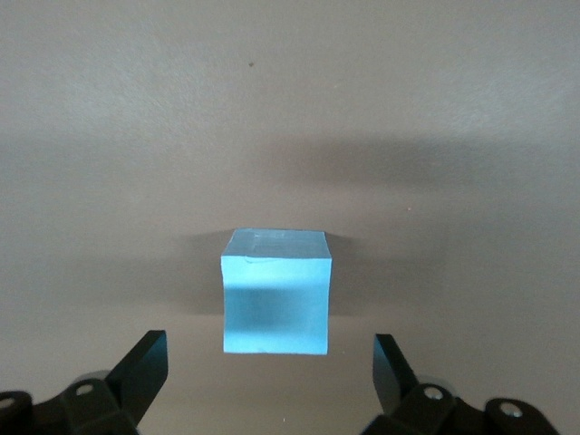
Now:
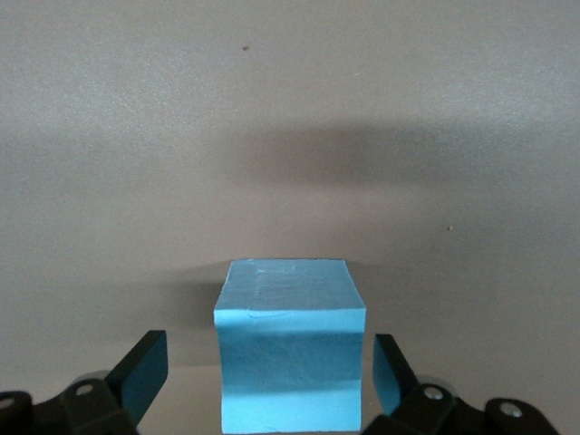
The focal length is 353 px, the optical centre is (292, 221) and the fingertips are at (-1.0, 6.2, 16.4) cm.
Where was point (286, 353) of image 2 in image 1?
[273, 290]
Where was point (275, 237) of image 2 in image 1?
[271, 215]
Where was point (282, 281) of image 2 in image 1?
[273, 242]
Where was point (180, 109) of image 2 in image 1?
[200, 109]
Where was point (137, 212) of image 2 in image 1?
[163, 187]
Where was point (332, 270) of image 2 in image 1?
[312, 237]
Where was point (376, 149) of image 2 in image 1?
[364, 156]
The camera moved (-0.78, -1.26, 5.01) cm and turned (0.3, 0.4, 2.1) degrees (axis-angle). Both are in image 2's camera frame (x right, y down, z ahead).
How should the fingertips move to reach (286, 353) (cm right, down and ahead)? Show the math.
Match in image 1: (273, 290)
Lens distortion: small
Without the rotation = (273, 290) rotated by (-0.3, -0.4, -2.1) degrees = (273, 293)
Shift in y = 293 - 353 = -60 px
Pixels from centre = 293 - 221 = 72 px
Depth = (focal length * move down - pixels from centre * move ahead) / shift = (353 * (-1.26) - 72 * 5.01) / (-60) = (-444.78 - 360.72) / (-60) = -805.5 / (-60) = 13.4 cm
Right of the camera = (x - centre x) * depth / focal length = (286 - 292) * 13.4 / 353 = -0.2 cm
Down from the camera = (y - centre y) * depth / focal length = (353 - 221) * 13.4 / 353 = 5.0 cm
Offset = (right, down, depth) - fingertips = (-0.2, 5.0, 13.4) - (-1.0, 6.2, 16.4) = (0.8, -1.2, -3.0) cm
If I closed now, would that point be between the fingertips? maybe
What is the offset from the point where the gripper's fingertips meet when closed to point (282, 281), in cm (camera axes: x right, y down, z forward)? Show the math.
Match in image 1: (273, 242)
Lens distortion: small
Without the rotation = (273, 242) rotated by (-0.3, -0.4, -2.1) degrees = (271, 245)
Shift in y = 245 - 281 = -36 px
Pixels from centre = 245 - 221 = 24 px
Depth = (focal length * move down - pixels from centre * move ahead) / shift = (353 * (-1.26) - 24 * 5.01) / (-36) = (-444.78 - 120.24) / (-36) = -565.02 / (-36) = 15.7 cm
Right of the camera = (x - centre x) * depth / focal length = (282 - 292) * 15.7 / 353 = -0.4 cm
Down from the camera = (y - centre y) * depth / focal length = (281 - 221) * 15.7 / 353 = 2.7 cm
Offset = (right, down, depth) - fingertips = (-0.4, 2.7, 15.7) - (-1.0, 6.2, 16.4) = (0.6, -3.5, -0.7) cm
If I closed now, would that point be between the fingertips? no
